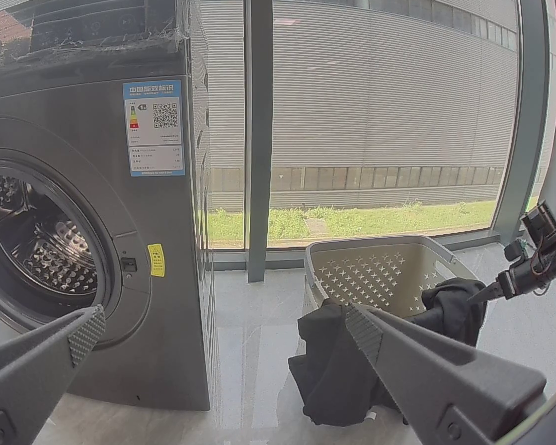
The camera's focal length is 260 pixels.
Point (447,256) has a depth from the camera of 24.7 inches.
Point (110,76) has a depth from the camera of 8.1 inches.
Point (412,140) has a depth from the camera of 40.3 inches.
